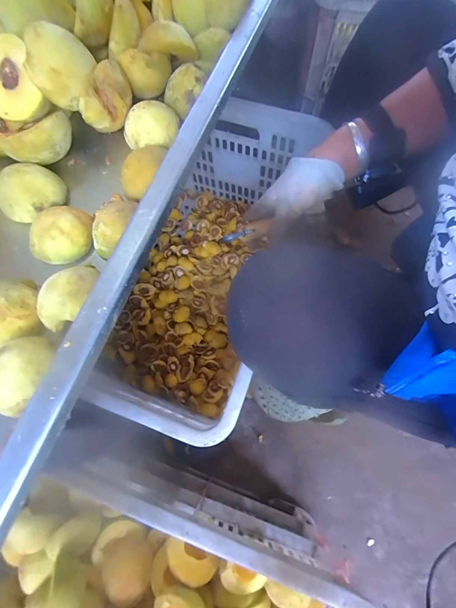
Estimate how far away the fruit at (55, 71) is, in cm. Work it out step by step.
Edge pixels: (23, 37), (95, 66)
True size ~ 7.3 cm
Size in the image = sqrt((95 - 23)**2 + (66 - 37)**2) = 78 px
Focal length ~ 300 px
Depth = focal length * true size / size in the image = 300 * 7.3 / 78 = 28.1 cm
